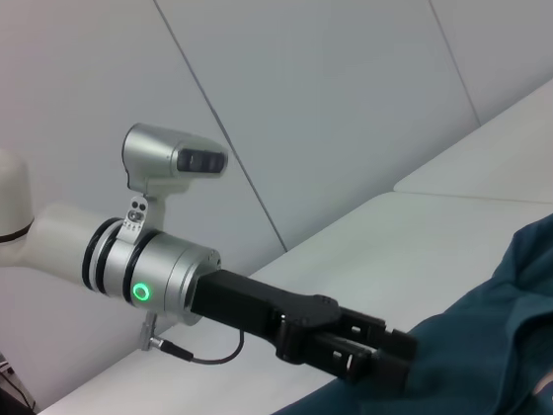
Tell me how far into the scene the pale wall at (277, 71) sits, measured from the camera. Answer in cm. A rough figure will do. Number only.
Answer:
86
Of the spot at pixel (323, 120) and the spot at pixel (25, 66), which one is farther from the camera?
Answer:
spot at pixel (323, 120)
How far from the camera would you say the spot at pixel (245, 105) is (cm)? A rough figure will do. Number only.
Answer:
86
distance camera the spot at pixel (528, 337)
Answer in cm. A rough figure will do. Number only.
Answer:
40
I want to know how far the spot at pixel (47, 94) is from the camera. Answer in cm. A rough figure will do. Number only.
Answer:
76
